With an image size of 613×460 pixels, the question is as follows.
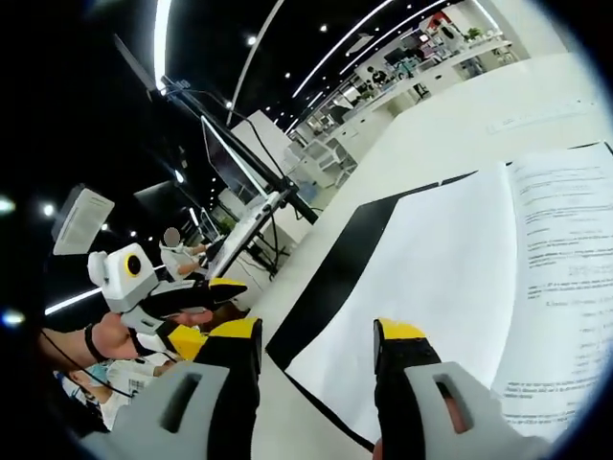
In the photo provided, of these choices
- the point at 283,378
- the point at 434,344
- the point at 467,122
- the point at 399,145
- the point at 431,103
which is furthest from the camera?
the point at 431,103

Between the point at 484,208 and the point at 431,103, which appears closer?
the point at 484,208

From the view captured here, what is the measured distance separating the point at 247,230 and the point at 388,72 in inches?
225.57

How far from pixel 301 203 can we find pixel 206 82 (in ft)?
11.239

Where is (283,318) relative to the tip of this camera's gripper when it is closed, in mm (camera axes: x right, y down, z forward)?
(-55, 76, 183)

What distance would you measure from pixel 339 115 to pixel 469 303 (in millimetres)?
4879

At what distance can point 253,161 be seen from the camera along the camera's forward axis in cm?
53.9

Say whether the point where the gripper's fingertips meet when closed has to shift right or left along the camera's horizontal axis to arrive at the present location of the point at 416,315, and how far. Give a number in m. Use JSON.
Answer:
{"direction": "right", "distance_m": 0.082}

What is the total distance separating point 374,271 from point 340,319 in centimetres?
6.9

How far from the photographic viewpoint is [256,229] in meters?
0.412

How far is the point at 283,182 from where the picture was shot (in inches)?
21.87

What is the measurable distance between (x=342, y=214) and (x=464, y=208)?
0.282 m

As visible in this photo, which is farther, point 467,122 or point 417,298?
point 467,122

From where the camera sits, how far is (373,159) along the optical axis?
57.1 cm

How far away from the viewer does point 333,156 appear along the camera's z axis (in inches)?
116.03

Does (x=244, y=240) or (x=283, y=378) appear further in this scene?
(x=244, y=240)

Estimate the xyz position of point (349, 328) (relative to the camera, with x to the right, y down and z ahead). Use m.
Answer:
(0.037, 0.098, 0.194)

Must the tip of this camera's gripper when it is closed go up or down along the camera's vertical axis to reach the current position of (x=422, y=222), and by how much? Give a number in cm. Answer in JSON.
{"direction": "up", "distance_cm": 7.6}

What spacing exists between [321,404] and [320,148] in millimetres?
3250

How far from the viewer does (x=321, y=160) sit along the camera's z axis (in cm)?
318.2

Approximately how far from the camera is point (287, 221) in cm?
192.7

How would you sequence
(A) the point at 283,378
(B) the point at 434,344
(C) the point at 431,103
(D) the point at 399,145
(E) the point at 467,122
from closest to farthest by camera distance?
(B) the point at 434,344 → (A) the point at 283,378 → (E) the point at 467,122 → (D) the point at 399,145 → (C) the point at 431,103

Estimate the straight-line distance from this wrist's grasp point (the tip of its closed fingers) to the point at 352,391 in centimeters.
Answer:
7.6

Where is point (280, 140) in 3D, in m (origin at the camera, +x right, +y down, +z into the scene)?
(-0.770, -2.128, 4.204)

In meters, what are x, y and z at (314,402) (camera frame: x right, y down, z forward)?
(0.000, 0.164, 0.148)

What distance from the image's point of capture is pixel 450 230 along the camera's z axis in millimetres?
177

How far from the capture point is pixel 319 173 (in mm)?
3420
